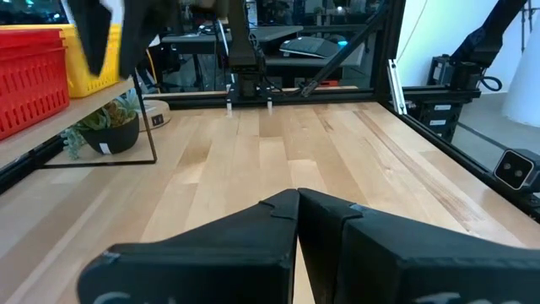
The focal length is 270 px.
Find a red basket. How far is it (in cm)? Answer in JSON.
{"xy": [35, 98], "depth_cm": 24.2}
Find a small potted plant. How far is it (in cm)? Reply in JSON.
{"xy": [107, 129], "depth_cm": 48.9}
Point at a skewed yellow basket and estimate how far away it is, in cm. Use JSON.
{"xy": [85, 84], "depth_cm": 30.8}
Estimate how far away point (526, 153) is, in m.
0.363
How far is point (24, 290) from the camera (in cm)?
26.0
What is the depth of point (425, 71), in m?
3.640
